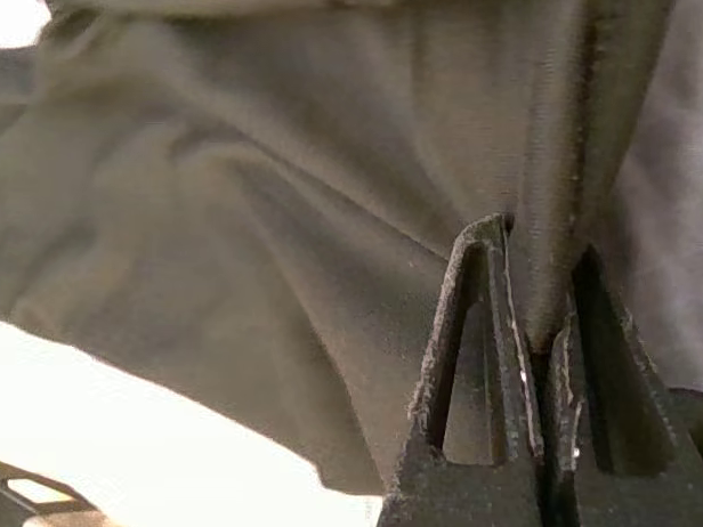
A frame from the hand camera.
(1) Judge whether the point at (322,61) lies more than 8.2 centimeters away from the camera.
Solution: Yes.
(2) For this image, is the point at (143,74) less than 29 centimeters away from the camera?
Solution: Yes.
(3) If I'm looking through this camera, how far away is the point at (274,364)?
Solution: 21.9 centimeters.
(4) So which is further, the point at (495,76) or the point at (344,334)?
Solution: The point at (344,334).
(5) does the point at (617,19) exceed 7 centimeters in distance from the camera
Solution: Yes.
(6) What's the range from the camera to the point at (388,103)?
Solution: 17.6 centimeters.
